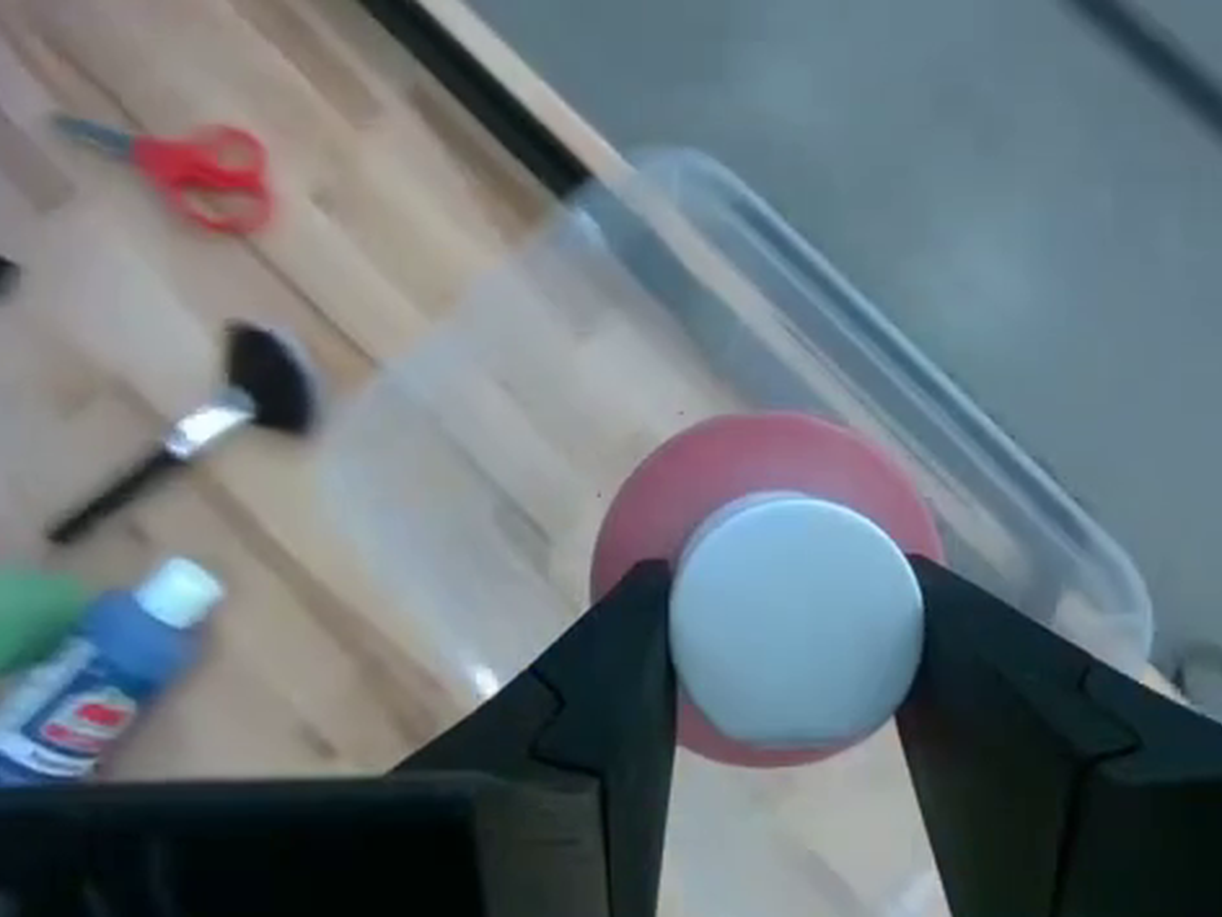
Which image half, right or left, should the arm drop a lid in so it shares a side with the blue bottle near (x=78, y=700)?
Left.

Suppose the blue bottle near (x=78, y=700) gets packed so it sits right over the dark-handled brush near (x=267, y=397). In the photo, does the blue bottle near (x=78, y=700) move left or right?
Right.

